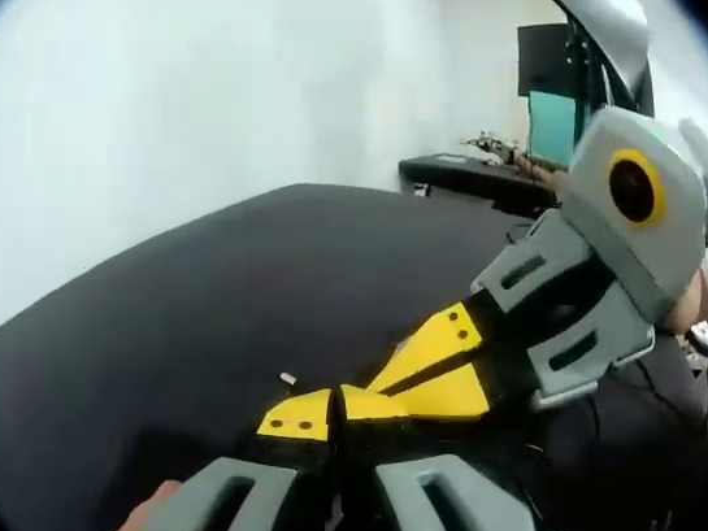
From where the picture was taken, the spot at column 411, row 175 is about 1264 millimeters away.
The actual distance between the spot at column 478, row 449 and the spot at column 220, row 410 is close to 134 millimeters.
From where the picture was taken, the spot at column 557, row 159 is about 745 millimeters away.
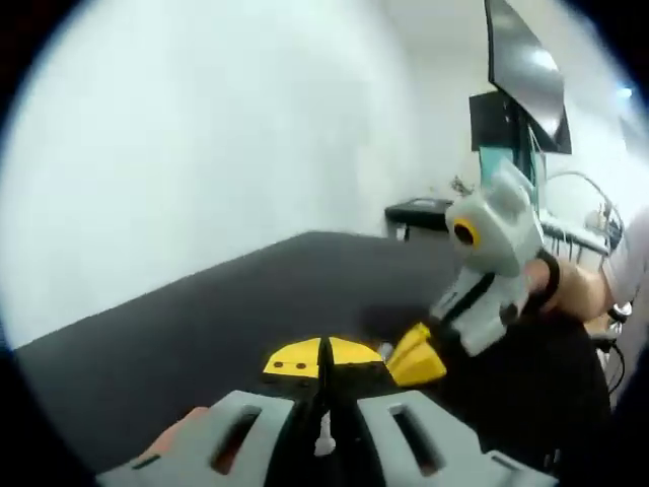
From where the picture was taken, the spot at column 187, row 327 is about 217 millimeters away.
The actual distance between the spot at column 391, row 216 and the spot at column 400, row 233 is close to 139 millimeters.
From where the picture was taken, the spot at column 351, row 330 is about 228 millimeters away.
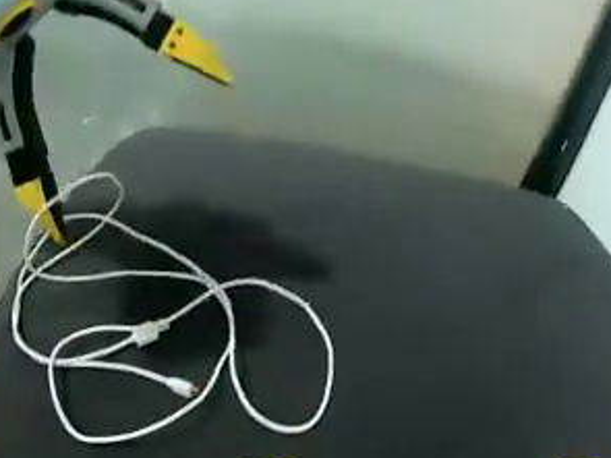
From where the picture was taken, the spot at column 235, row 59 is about 667 millimeters away.
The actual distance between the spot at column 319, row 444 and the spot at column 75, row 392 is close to 180 millimeters.
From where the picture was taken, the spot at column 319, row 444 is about 267 millimeters away.
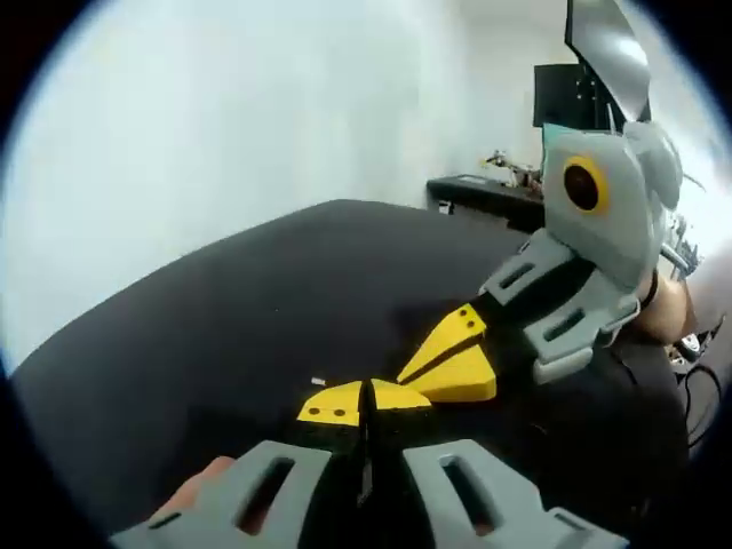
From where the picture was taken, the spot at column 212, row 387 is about 123 millimeters away.
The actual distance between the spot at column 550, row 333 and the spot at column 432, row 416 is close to 67 millimeters.
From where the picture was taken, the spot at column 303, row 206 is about 532 millimeters away.
